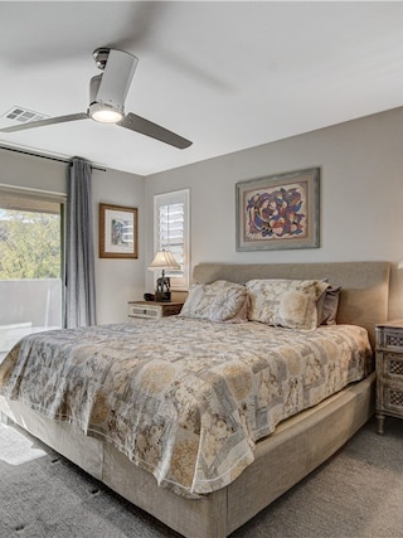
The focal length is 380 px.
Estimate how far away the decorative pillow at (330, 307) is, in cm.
333.6
